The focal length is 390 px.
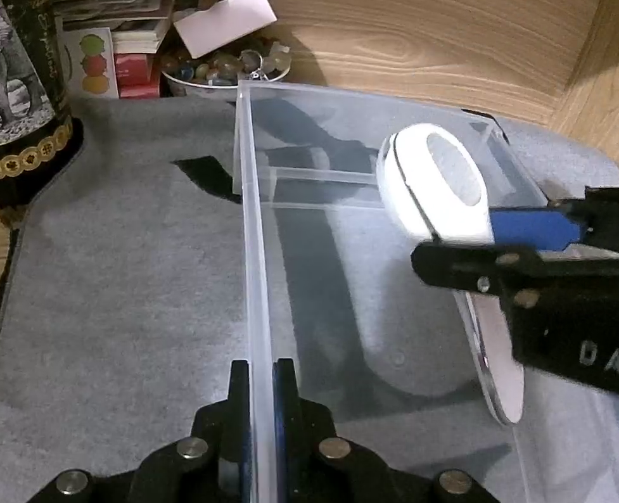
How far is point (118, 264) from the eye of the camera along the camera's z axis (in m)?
0.191

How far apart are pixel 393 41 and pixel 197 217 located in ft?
0.959

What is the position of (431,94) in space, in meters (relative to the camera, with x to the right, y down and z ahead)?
(0.149, -0.186, 0.422)

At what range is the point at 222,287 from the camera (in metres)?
0.195

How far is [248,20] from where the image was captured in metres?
0.253

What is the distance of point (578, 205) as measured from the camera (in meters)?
0.140

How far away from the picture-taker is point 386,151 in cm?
15.6

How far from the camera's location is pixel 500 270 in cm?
10.9

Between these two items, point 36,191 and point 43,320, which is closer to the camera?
point 43,320

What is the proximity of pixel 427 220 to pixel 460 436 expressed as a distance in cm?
10.7

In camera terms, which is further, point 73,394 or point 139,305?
point 139,305

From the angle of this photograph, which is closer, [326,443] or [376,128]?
[326,443]

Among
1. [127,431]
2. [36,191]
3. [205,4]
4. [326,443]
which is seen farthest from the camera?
[205,4]

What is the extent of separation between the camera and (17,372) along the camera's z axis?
0.460 ft

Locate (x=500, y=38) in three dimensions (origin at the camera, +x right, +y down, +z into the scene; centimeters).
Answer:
(23.3, -25.3, 37.3)

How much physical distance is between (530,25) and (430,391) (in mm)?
445

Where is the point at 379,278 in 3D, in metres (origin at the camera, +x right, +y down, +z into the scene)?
(0.039, 0.015, 0.217)

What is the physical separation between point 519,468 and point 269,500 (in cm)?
15.7

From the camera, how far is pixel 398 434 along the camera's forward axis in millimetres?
162

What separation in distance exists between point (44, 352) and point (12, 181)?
0.100 metres

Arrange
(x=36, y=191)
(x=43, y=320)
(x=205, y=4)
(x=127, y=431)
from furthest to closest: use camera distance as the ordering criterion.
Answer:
(x=205, y=4), (x=36, y=191), (x=43, y=320), (x=127, y=431)

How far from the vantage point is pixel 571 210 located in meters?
0.141

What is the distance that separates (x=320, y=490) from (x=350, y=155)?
0.643 ft
